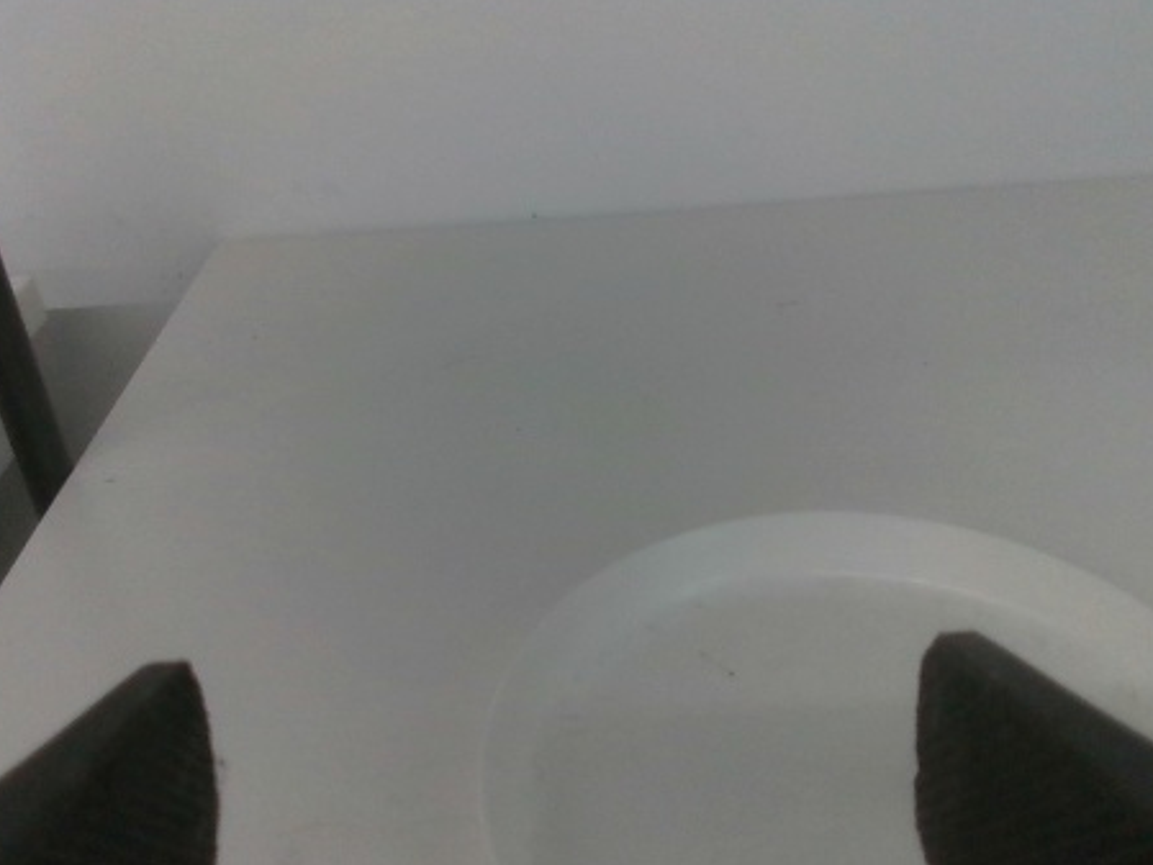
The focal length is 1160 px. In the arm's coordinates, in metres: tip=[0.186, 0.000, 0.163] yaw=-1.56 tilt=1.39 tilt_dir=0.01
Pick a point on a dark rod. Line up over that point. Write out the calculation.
Dark rod: pixel (3, 347)
Spot straight below the gripper: below the picture
Offset right in the picture ≈ -0.193 m
Offset up in the picture ≈ 0.285 m
Picture right, in the arm's axes = (cos(yaw), sin(yaw)) = (cos(-1.56), sin(-1.56)) = (0.011, -1.000)
Picture up, in the arm's axes = (-sin(yaw), cos(yaw)) = (1.000, 0.011)
Move = offset right · picture right + offset up · picture up = -0.193 · (0.011, -1.000) + 0.285 · (1.000, 0.011) = (0.283, 0.196) m
Goal = tip + move = (0.186, 0.000) + (0.283, 0.196) = (0.469, 0.196) m
Length of the move = √(0.283² + 0.196²) = 0.344 m
Lined up before moving (within 0.02 m)? 0.344 ≥ 0.02, so no
